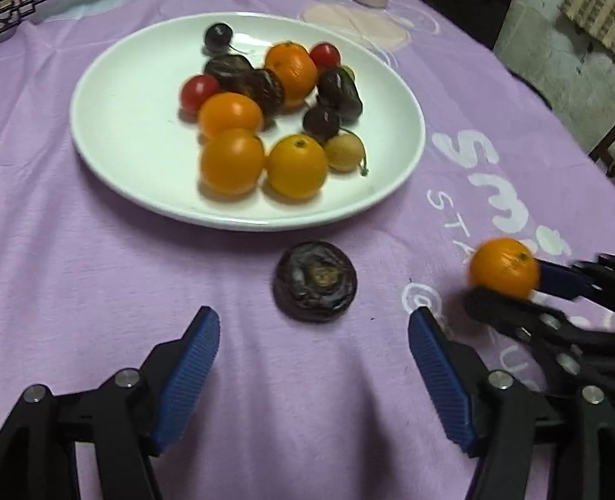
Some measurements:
how far away is the dark wrinkled fruit located at x=315, y=280 from the white plate located at x=117, y=146
Use a full sentence. The vector from the white plate located at x=117, y=146 to the dark wrinkled fruit located at x=315, y=280 has a length of 14.9 cm.
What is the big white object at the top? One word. Plate
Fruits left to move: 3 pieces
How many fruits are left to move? There are 3 pieces left to move.
how much further back is the point at x=537, y=174 compared to the white plate located at x=117, y=146
Use a full sentence. With the white plate located at x=117, y=146 set to zero depth, the point at x=537, y=174 sits at 9.7 cm.
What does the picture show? A gripper's open jaws are over a dark, wrinkled round item on a purple tablecloth, with a white plate of small fruits behind it and another gripper holding a small orange fruit at the right.
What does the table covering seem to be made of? It seems to be made of fabric.
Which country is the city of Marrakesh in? Marrakesh is in Morocco.
